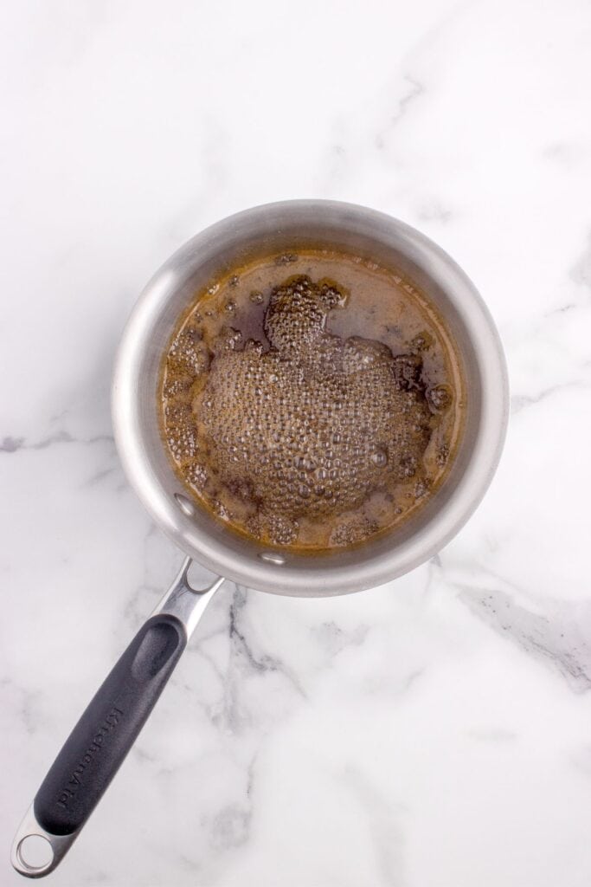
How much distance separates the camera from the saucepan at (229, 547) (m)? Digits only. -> 0.515
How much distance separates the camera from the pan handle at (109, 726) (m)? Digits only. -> 0.506
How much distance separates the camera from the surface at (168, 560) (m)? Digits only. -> 0.590
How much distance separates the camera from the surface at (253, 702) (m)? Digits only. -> 0.596
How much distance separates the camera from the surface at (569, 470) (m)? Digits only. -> 0.594
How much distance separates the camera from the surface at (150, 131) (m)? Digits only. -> 0.585
